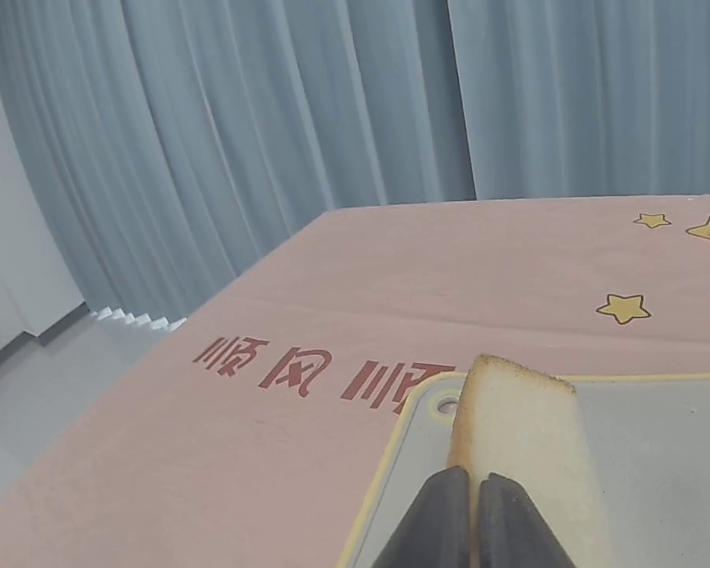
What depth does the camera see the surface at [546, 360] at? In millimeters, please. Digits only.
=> 226
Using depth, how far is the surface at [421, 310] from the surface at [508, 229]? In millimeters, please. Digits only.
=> 152
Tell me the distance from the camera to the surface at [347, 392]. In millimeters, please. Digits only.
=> 266
